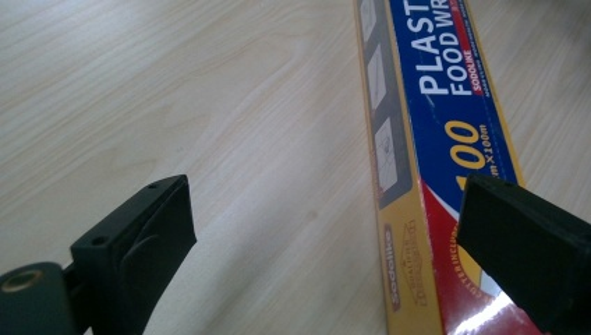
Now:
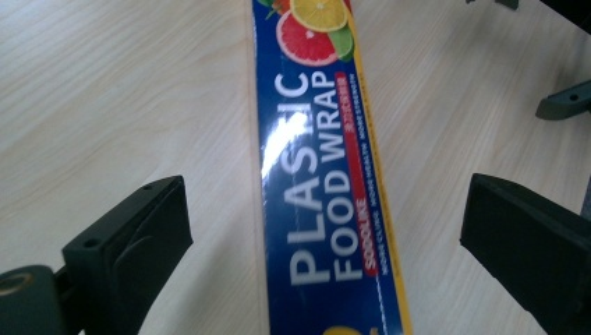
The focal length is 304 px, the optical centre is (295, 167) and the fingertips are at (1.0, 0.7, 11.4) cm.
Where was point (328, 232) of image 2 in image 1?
[444, 66]
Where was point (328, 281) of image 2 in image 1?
[447, 94]
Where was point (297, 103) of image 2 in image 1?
out of view
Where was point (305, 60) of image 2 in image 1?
out of view
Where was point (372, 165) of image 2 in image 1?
[473, 35]
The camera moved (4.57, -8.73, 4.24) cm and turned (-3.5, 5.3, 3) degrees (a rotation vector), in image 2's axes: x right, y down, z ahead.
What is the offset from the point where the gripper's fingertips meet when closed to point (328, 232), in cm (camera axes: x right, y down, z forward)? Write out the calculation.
Match in image 1: (444, 66)
Lens distortion: small
Without the rotation = (444, 66) rotated by (3.5, -5.3, -3) degrees = (408, 42)
Disparity in y = 42 - 232 = -190 px
Pixels from centre = 42 - 167 = -125 px
Depth = (focal length * move down - pixels from centre * move ahead) / disparity = (304 * (-8.73) - (-125) * 4.24) / (-190) = (-2653.92 - (-530)) / (-190) = -2123.92 / (-190) = 11.2 cm
Right of the camera = (x - centre x) * depth / focal length = (328 - 295) * 11.2 / 304 = 1.2 cm
Down from the camera = (y - centre y) * depth / focal length = (232 - 167) * 11.2 / 304 = 2.4 cm
Offset = (right, down, depth) - fingertips = (1.2, 2.4, 11.2) - (1.0, 0.7, 11.4) = (0.2, 1.7, -0.2) cm
Would closing now pinch that exact spot? maybe
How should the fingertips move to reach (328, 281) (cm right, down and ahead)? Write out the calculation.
Match in image 1: (447, 94)
Lens distortion: small
Without the rotation = (447, 94) rotated by (3.5, -5.3, -3) degrees = (411, 70)
Disparity in y = 70 - 281 = -211 px
Pixels from centre = 70 - 167 = -97 px
Depth = (focal length * move down - pixels from centre * move ahead) / disparity = (304 * (-8.73) - (-97) * 4.24) / (-211) = (-2653.92 - (-411.28)) / (-211) = -2242.64 / (-211) = 10.6 cm
Right of the camera = (x - centre x) * depth / focal length = (328 - 295) * 10.6 / 304 = 1.2 cm
Down from the camera = (y - centre y) * depth / focal length = (281 - 167) * 10.6 / 304 = 4.0 cm
Offset = (right, down, depth) - fingertips = (1.2, 4.0, 10.6) - (1.0, 0.7, 11.4) = (0.2, 3.3, -0.8) cm
Would closing now pinch that exact spot? no
